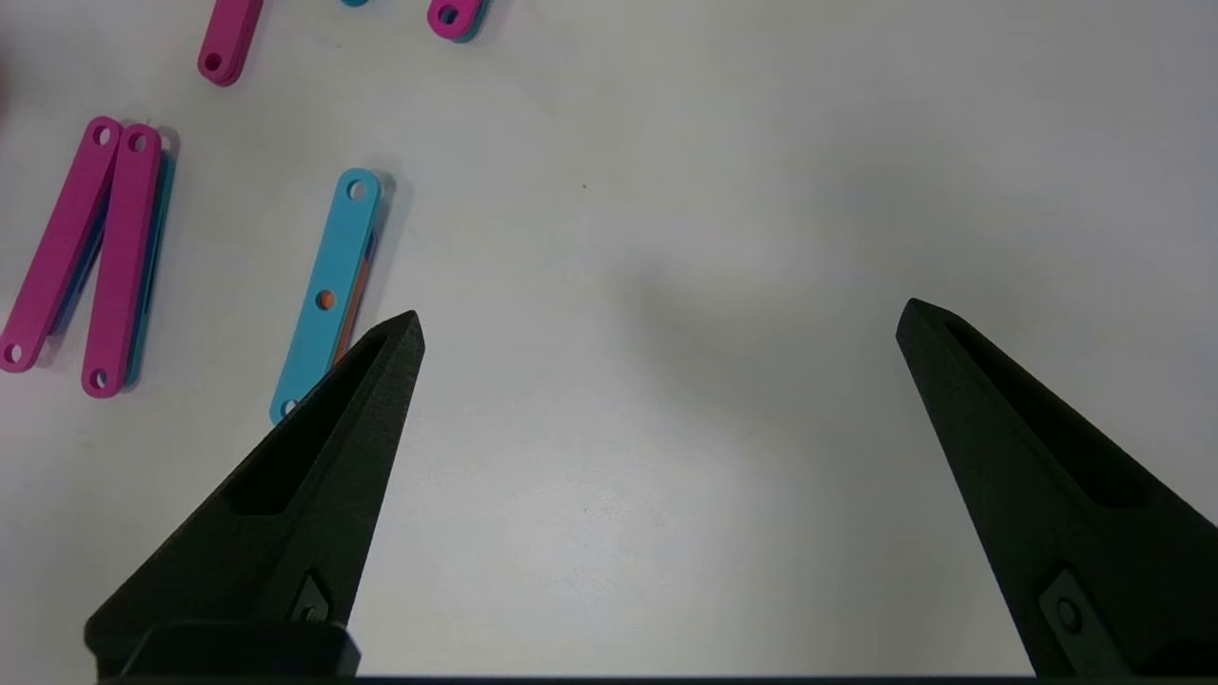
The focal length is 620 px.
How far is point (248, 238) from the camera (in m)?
0.289
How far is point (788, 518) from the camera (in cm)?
24.4
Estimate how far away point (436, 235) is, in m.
0.275
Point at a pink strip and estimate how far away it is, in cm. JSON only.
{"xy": [133, 193], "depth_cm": 28.6}
